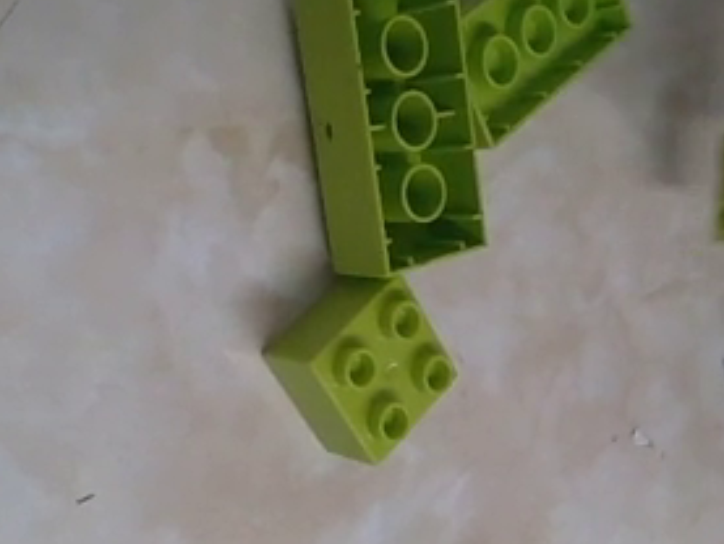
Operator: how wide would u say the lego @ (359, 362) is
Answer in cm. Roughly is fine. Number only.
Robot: 4
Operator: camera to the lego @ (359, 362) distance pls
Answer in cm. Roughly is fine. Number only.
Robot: 23
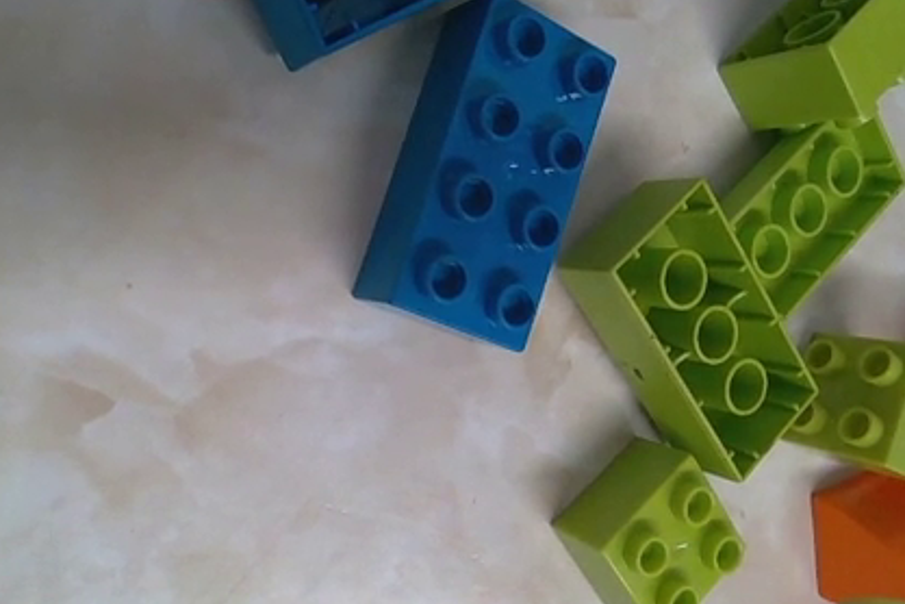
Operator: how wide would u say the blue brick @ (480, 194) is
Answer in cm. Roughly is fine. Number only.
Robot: 4
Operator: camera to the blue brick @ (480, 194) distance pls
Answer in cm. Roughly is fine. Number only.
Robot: 16
